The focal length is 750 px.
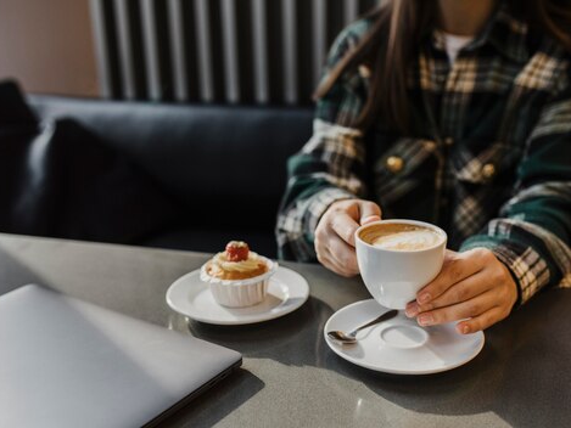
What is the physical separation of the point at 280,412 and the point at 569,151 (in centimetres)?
71

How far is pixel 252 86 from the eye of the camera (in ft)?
7.65

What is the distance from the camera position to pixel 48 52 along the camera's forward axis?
2.50m

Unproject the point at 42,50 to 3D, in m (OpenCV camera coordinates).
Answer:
(-0.80, -0.54, 2.49)

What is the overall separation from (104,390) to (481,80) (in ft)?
2.94

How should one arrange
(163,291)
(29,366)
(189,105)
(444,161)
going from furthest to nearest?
(189,105) > (444,161) > (163,291) > (29,366)

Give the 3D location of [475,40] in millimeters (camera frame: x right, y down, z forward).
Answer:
(332, -303, 1294)

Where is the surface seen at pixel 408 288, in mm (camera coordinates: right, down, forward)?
(129, 78, 779)

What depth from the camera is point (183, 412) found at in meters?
0.70

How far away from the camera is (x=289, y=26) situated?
2.17 metres

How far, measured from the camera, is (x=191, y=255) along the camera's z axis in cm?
108

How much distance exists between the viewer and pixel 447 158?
4.41ft

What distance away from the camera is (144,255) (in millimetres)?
1088

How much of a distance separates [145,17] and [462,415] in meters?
1.91

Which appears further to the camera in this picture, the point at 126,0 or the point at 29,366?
the point at 126,0

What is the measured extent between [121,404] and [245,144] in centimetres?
135

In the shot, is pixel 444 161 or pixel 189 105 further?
pixel 189 105

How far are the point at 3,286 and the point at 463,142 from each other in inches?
31.3

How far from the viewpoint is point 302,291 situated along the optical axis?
36.8 inches

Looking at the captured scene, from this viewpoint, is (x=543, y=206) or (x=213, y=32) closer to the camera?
(x=543, y=206)

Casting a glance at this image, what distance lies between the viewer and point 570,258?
101 cm

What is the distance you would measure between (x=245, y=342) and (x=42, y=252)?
0.43 metres

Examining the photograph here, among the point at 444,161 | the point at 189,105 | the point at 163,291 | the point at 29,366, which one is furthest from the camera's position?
the point at 189,105
